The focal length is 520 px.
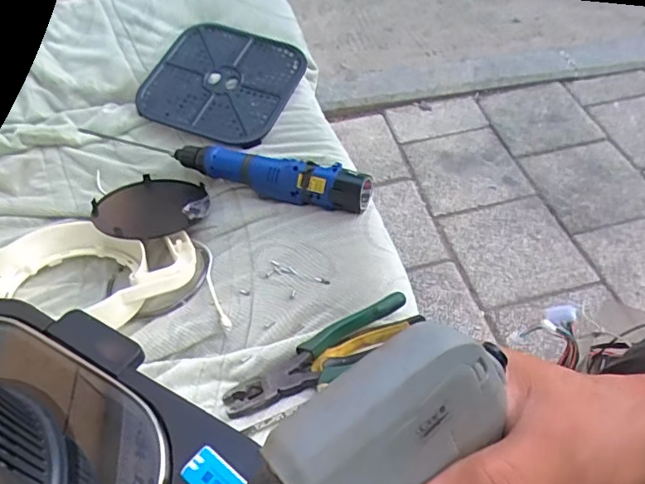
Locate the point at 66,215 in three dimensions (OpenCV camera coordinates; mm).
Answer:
(-328, -34, 661)

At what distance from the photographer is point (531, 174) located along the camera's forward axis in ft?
3.759

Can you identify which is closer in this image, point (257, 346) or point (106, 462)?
point (106, 462)

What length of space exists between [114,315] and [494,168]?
2.940ft

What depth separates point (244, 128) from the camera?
71.6cm

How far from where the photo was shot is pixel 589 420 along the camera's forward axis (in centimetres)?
19.9

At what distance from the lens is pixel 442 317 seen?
958 millimetres

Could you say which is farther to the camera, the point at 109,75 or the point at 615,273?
the point at 615,273

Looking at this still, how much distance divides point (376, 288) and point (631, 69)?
4.391 feet

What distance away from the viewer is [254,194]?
0.656 m

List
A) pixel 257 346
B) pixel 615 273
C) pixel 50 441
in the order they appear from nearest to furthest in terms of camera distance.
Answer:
pixel 50 441
pixel 257 346
pixel 615 273

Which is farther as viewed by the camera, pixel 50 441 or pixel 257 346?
pixel 257 346

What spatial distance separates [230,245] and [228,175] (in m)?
0.094

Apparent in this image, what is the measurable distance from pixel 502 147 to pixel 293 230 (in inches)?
29.35

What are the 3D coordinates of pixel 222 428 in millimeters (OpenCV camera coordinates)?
(-59, 110, 305)

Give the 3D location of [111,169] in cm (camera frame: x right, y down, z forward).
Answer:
(-28.8, -9.9, 70.2)

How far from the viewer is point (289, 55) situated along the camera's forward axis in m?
0.768

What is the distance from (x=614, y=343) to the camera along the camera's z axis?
30.23 inches

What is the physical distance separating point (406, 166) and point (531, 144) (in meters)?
0.296

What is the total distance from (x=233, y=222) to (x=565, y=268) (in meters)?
0.699

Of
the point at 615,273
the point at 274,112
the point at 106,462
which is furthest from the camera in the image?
the point at 615,273

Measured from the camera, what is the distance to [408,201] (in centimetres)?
111.2

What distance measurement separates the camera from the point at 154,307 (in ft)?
1.921
